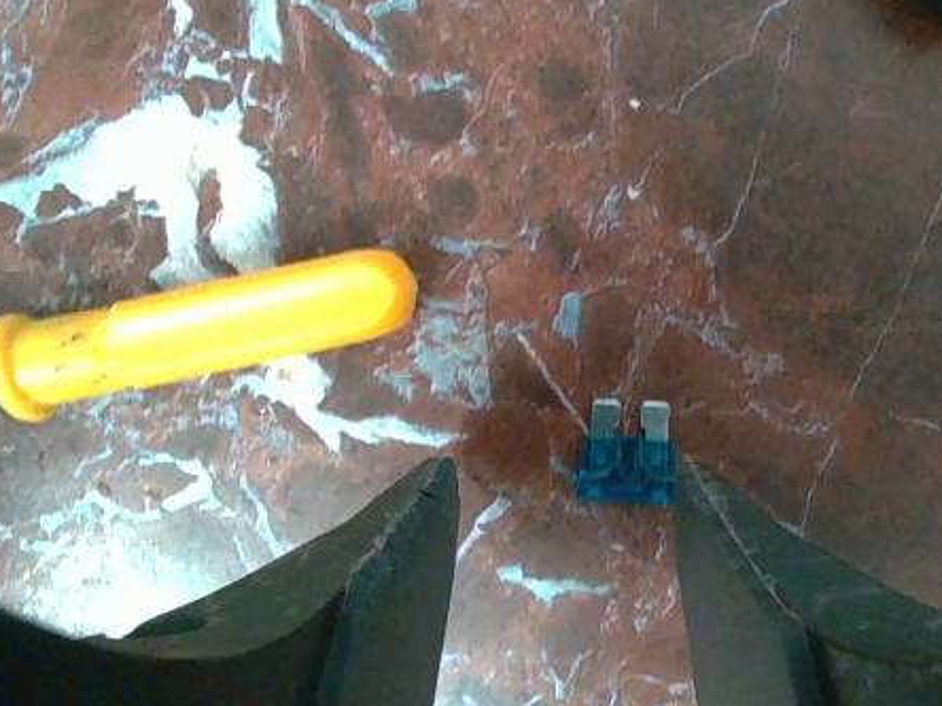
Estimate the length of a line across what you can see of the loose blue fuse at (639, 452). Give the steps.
Real size ≈ 1.7 cm
Edge pixels: (585, 450), (676, 454)
Size in pixels = sqrt((676 - 585)^2 + (454 - 450)^2) = 91 px
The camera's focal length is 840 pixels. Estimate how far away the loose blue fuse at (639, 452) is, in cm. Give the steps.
Depth = focal length * real size / size in pixels = 840 * 1.7 / 91 = 15.7 cm
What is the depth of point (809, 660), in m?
0.067
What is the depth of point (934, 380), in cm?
15.7
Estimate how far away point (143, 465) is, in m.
0.161
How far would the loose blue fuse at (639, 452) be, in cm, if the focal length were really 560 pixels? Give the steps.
Depth = focal length * real size / size in pixels = 560 * 1.7 / 91 = 10.5 cm
